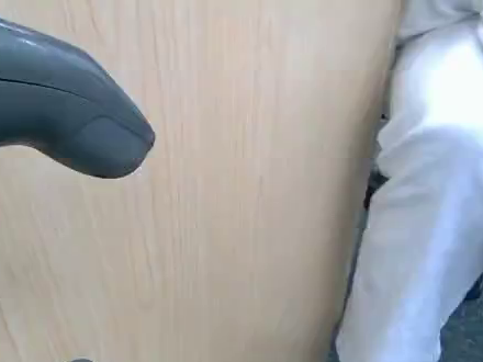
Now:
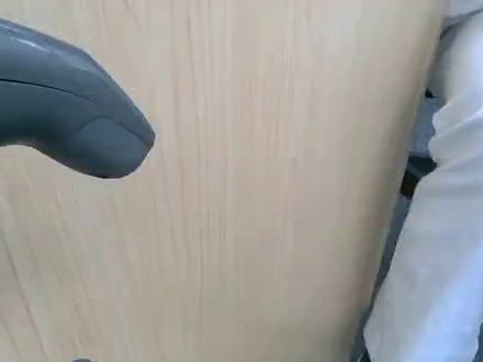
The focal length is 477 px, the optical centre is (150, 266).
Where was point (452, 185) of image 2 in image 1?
[401, 197]
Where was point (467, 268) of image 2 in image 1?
[421, 274]
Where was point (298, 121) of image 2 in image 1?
[256, 140]
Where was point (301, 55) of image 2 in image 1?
[255, 80]
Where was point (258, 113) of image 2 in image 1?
[218, 133]
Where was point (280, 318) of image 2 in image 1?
[252, 330]
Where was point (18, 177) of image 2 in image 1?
out of view
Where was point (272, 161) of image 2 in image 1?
[235, 178]
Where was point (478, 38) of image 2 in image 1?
[413, 61]
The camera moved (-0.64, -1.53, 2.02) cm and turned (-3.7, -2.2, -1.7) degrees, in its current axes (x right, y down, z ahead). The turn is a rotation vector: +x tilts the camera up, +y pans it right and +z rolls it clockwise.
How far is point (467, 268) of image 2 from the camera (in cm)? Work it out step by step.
In image 1: (421, 274)
Lens distortion: small
Corrected for the turn = (421, 274) rotated by (3.7, 2.2, 1.7) degrees = (446, 252)
Shift in x = 446 - 467 = -21 px
Pixels from centre = 446 - 150 = 296 px
Depth = (focal length * move right - pixels from centre * move ahead) / shift = (477 * (-0.64) - 296 * 2.02) / (-21) = (-305.28 - 597.92) / (-21) = -903.2 / (-21) = 43.0 cm
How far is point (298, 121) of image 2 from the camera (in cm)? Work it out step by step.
In image 1: (256, 140)
Lens distortion: small
Corrected for the turn = (256, 140) rotated by (3.7, 2.2, 1.7) degrees = (282, 109)
Shift in x = 282 - 298 = -16 px
Pixels from centre = 282 - 150 = 132 px
Depth = (focal length * move right - pixels from centre * move ahead) / shift = (477 * (-0.64) - 132 * 2.02) / (-16) = (-305.28 - 266.64) / (-16) = -571.92 / (-16) = 35.7 cm
